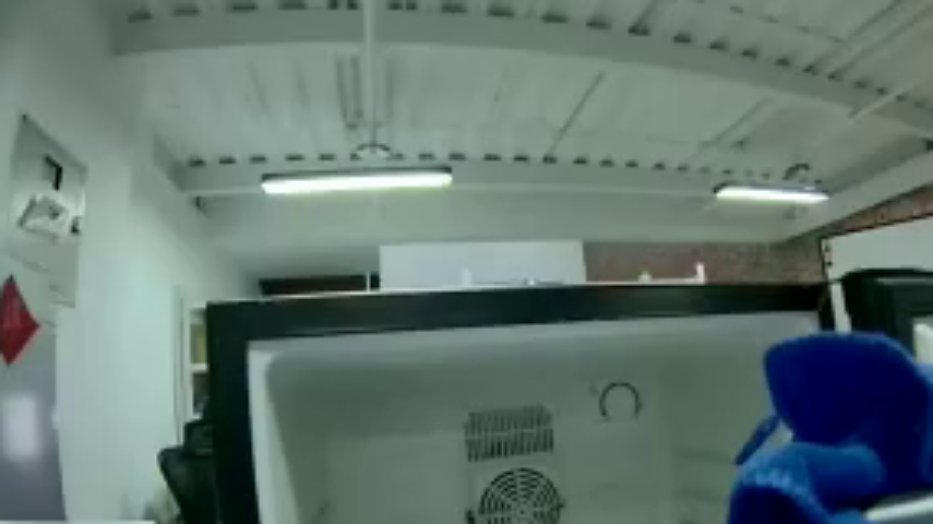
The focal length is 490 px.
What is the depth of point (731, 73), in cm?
249.1
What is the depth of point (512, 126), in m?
3.251
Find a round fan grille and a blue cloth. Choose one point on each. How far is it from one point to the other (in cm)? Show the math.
Round fan grille: at (518, 505), depth ≈ 45.5 cm
Blue cloth: at (882, 424), depth ≈ 11.7 cm
Offset across the image ≈ 17.4 cm
Depth offset = 45.5 - 11.7 = 33.8 cm
Total distance = √(offset across the image² + depth offset²) = √(17.4² + 33.8²) = 38.0 cm
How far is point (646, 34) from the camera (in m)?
2.363
